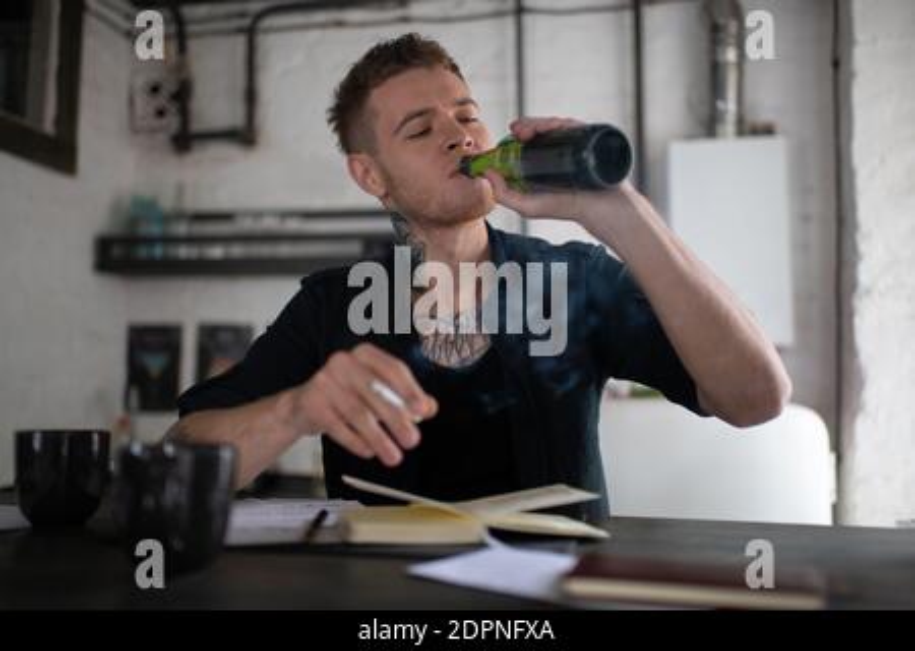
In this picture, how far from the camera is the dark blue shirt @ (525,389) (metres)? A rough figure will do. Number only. 1.66
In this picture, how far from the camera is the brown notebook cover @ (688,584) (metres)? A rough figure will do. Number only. 0.97
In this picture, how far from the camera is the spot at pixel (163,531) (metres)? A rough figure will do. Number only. 1.05
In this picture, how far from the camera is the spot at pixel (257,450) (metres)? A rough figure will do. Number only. 1.37
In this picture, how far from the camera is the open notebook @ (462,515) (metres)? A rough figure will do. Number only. 1.19
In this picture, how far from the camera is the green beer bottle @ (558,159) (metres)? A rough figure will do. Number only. 1.31
